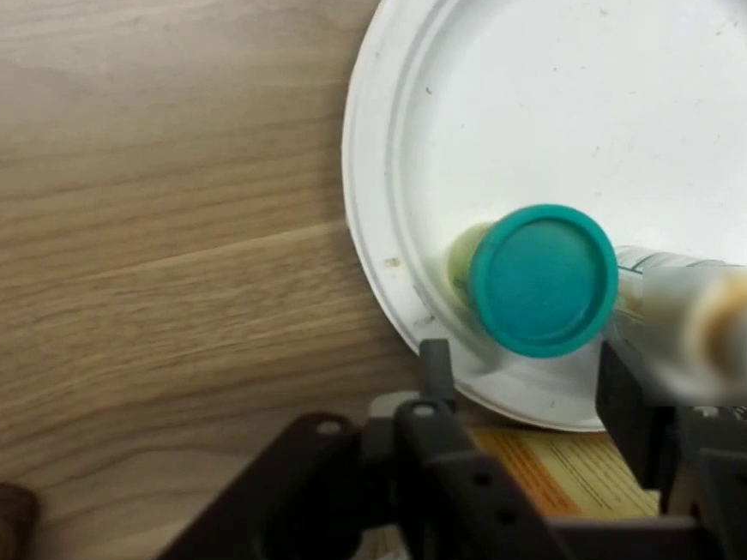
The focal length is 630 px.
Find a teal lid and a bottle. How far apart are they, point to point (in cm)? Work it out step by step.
Teal lid: at (543, 269), depth: about 20.4 cm
Bottle: at (710, 322), depth: about 19.0 cm
Offset across the image: about 5.0 cm
Depth offset = 20.4 - 19.0 = 1.4 cm
Total distance = sqrt(offset across the image^2 + depth offset^2) = sqrt(5.0^2 + 1.4^2) = 5.2 cm
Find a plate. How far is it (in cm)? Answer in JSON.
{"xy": [657, 104], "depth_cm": 25.4}
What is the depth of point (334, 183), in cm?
23.9
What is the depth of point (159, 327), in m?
0.238
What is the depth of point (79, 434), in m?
0.240
